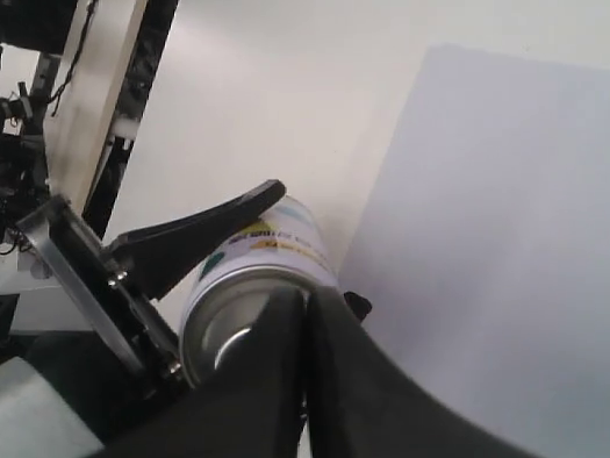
**Is the distance from the camera to the paper at (x=530, y=244) smaller than the distance from the camera to the point at (x=411, y=152)?**
yes

**Is the distance from the camera to the point at (x=600, y=206) smaller than the distance from the camera to the point at (x=317, y=145)?**
yes

**Is the distance from the camera to the point at (x=472, y=38) smaller than the distance from the camera to the point at (x=406, y=438)?**
no

**Is the distance from the camera to the point at (x=449, y=277) smaller than the distance from the camera to the point at (x=248, y=341)?**
no

**The paper at (x=530, y=244) and the point at (x=472, y=38): distance? Round it. Tell me briefly.**
Around 12 cm, point to point.

